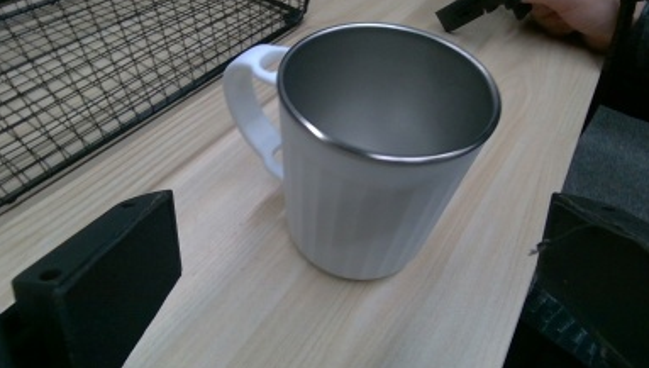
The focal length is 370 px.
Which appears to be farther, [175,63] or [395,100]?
[175,63]

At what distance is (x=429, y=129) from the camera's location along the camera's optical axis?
176mm

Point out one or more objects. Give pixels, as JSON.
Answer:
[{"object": "wire basket", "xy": [94, 75]}]

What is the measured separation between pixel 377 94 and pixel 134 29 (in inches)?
10.75

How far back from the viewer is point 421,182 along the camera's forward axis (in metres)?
0.127

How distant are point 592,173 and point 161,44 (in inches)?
52.15

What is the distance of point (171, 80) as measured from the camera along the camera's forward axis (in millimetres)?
295

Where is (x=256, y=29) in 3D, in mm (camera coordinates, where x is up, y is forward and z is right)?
(147, 350, -64)

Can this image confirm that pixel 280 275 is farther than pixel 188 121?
No

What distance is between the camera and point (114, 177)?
233 millimetres

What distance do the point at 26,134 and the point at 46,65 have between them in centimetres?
9.0

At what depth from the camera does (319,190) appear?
5.71 inches

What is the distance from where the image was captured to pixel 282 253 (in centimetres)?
20.7

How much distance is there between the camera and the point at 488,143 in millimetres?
273

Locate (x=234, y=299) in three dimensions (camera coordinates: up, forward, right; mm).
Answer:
(-59, 189, -46)

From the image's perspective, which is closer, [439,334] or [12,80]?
[439,334]

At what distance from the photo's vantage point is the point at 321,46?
6.52 inches

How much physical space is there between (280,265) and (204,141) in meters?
0.110
